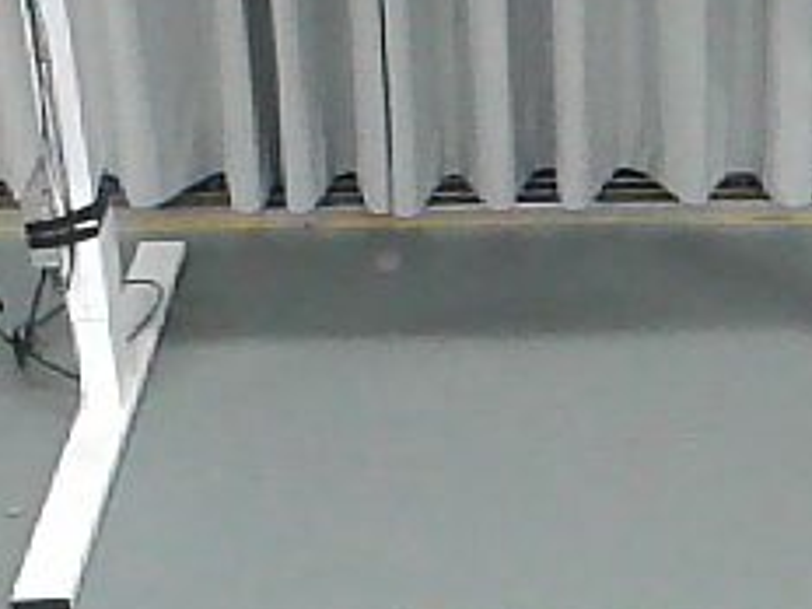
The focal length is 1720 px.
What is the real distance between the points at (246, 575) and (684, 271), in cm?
75.3
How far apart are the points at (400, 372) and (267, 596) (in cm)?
38.5
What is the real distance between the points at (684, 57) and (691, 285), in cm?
31.0
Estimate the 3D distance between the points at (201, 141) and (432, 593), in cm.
85.4
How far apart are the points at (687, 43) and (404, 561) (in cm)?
79.6
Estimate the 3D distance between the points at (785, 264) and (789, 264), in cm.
0.6
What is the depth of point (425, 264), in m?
2.350
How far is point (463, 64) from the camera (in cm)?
241.5
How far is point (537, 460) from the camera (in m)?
2.035
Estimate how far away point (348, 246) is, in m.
2.404
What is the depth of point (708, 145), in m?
2.412
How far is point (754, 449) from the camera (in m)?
2.016
